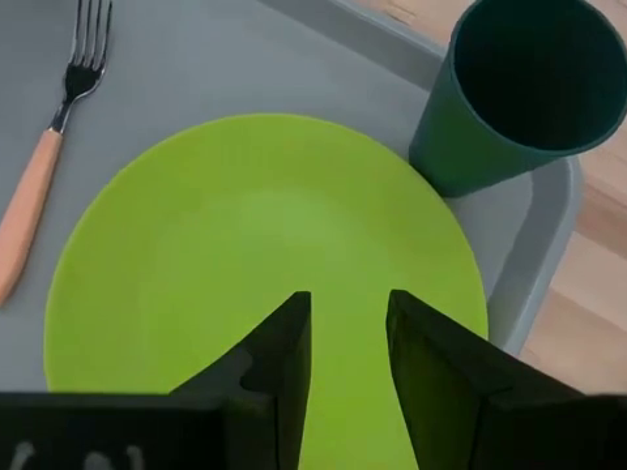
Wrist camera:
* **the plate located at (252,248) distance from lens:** 0.26 metres
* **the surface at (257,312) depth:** 0.25 metres
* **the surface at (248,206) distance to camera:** 0.26 metres
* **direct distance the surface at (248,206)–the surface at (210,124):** 0.05 metres
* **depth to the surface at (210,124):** 0.25 metres
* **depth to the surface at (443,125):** 0.21 metres
